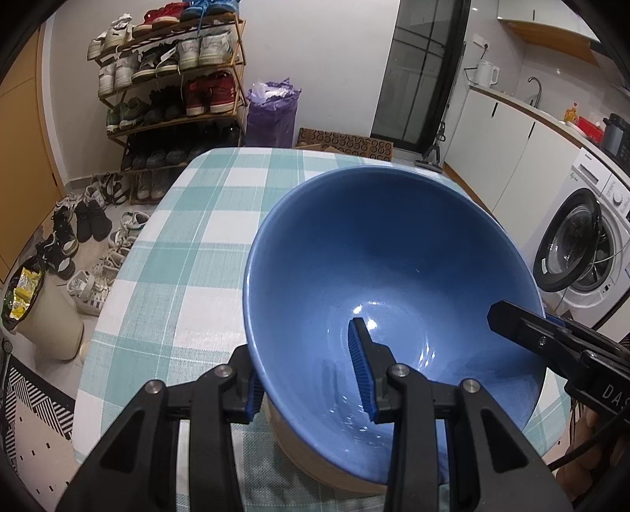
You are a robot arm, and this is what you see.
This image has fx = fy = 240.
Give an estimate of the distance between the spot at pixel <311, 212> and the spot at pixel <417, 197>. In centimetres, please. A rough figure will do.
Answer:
Roughly 8 cm.
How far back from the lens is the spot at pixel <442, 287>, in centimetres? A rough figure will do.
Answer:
Roughly 16 cm.
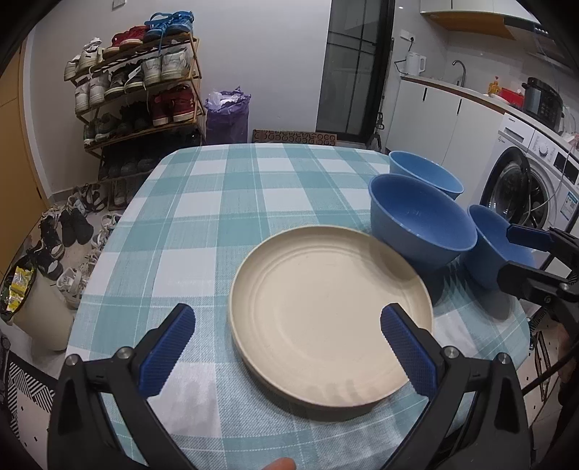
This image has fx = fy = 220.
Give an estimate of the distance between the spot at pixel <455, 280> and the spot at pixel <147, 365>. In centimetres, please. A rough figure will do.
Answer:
Roughly 37 cm.
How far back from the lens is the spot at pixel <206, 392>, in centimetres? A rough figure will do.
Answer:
Roughly 15 cm.
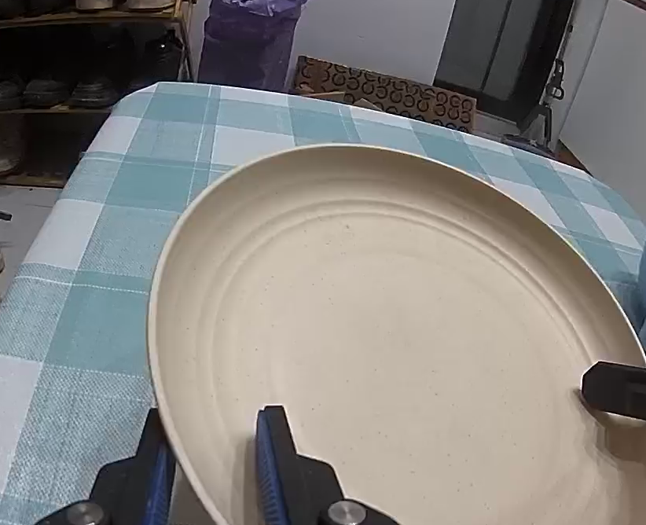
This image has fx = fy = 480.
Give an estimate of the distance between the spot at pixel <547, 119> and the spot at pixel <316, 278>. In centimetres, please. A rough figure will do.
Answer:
Roughly 210 cm.
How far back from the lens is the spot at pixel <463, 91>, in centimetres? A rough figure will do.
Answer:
Roughly 193 cm.
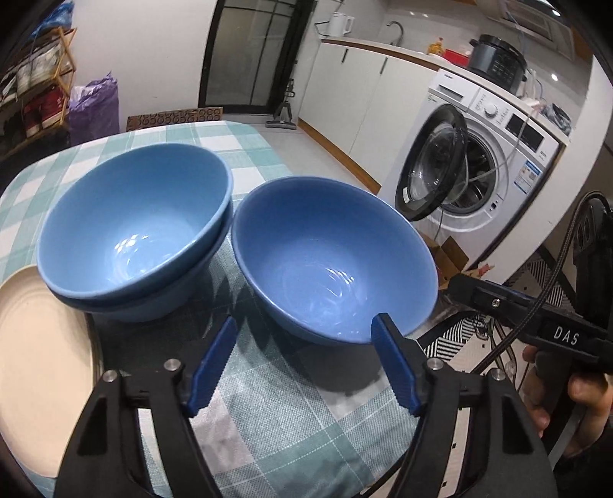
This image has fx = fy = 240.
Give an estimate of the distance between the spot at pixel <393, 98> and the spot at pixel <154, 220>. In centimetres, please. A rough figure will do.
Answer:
Roughly 131 cm.
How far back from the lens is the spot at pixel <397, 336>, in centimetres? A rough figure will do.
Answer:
Roughly 9 cm.
